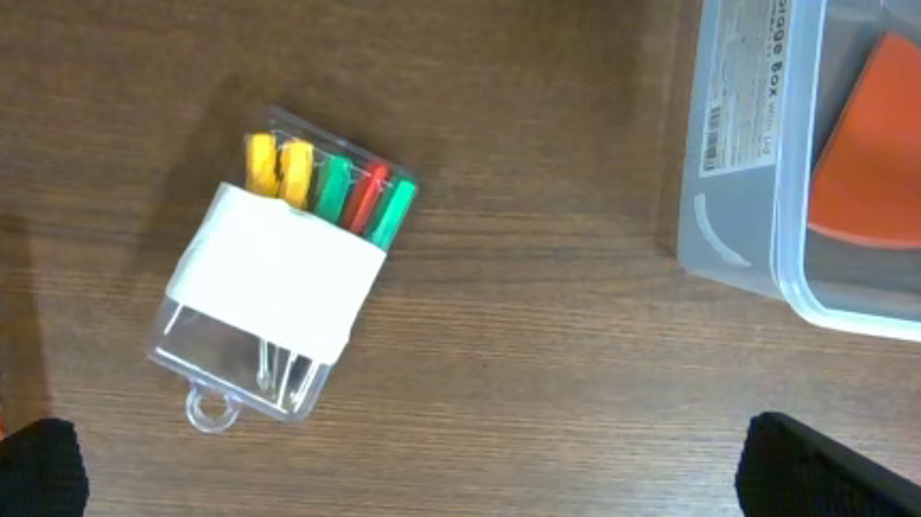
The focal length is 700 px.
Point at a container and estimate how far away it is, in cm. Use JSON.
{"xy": [278, 263], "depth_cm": 26.5}
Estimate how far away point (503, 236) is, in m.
0.303
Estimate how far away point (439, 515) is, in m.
0.297
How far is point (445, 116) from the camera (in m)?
0.302
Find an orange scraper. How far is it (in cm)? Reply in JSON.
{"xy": [919, 186], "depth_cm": 31.1}
